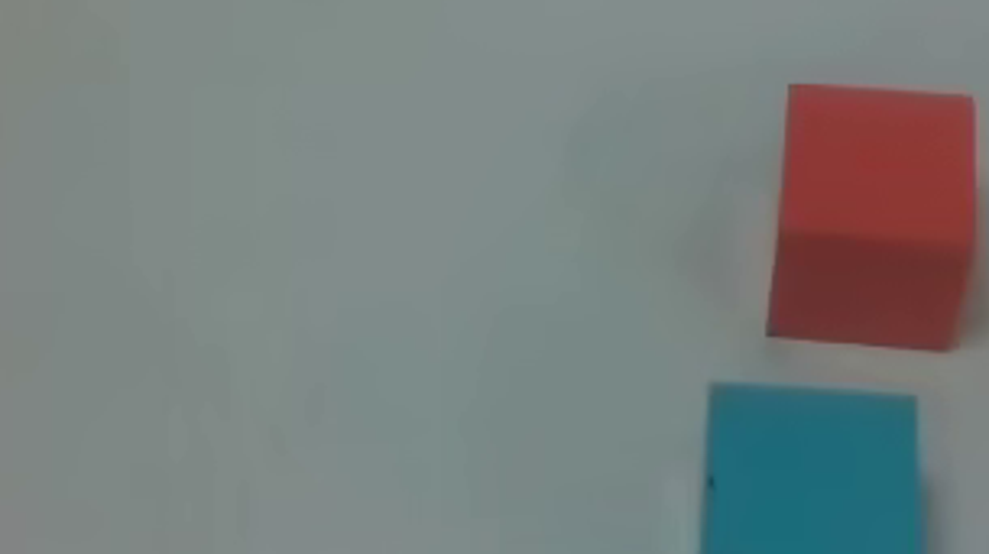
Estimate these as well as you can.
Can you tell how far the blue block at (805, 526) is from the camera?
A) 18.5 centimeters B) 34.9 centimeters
B
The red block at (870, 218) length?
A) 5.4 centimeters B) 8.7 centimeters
A
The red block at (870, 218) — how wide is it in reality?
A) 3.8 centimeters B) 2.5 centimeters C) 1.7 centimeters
A
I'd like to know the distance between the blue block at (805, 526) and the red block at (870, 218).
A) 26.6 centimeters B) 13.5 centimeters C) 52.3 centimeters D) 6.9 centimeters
D
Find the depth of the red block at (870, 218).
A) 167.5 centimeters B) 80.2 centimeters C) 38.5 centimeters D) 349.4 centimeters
C
